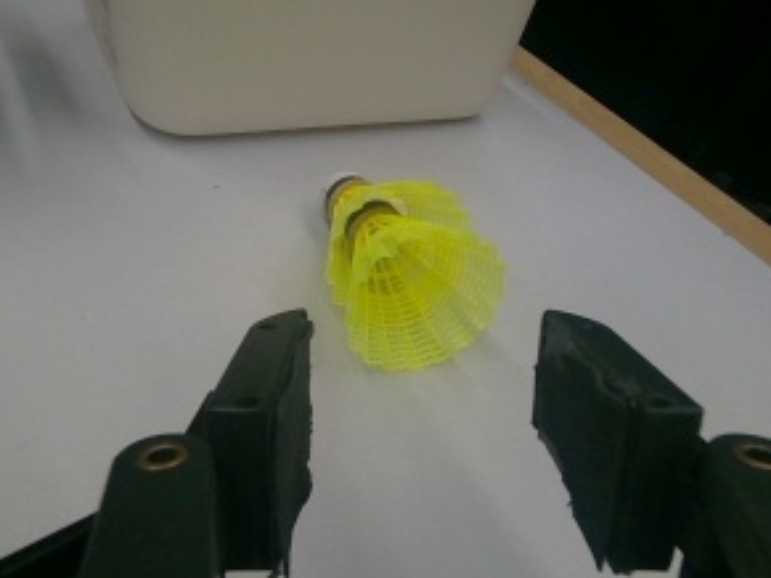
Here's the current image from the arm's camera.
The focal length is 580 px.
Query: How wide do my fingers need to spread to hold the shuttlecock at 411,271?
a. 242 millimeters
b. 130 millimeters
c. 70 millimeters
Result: c
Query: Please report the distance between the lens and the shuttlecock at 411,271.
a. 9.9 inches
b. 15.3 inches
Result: a
